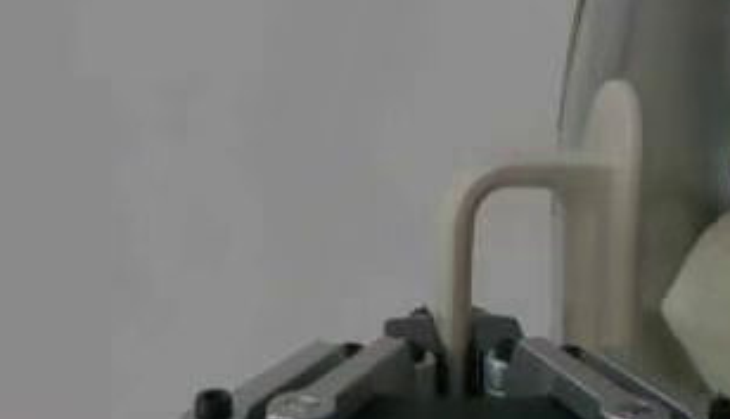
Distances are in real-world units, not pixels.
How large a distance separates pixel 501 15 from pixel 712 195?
26.1 cm

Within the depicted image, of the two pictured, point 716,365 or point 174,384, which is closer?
point 716,365

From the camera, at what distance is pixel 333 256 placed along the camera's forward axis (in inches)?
21.34

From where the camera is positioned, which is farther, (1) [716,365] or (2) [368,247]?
(2) [368,247]

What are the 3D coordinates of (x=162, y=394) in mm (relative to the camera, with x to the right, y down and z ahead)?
(-137, 125, 558)

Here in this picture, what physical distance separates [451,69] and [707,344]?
306 millimetres

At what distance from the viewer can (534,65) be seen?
523mm

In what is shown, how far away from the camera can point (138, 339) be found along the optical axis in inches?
21.83

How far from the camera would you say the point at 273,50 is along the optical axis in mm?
528

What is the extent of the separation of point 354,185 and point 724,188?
28.3cm

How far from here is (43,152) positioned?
54.1 centimetres

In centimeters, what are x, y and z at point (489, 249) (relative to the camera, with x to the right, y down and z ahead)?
(8.7, 2.7, 54.2)

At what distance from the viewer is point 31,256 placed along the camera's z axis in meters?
0.551

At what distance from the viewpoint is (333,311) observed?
54.6 centimetres

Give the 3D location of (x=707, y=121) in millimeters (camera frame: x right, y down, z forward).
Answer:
(134, -34, 295)

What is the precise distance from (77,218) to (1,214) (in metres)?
0.051

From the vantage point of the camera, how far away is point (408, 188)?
0.535 m

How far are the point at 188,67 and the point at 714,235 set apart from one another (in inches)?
14.71

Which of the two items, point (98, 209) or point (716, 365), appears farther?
point (98, 209)

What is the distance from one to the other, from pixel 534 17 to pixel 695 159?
24.8 cm

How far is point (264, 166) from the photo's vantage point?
537 mm
